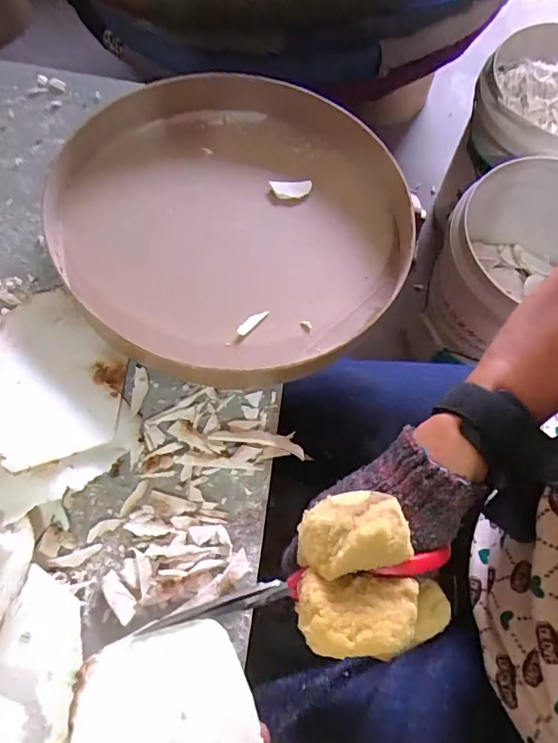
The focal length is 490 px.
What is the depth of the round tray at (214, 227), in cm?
42.7
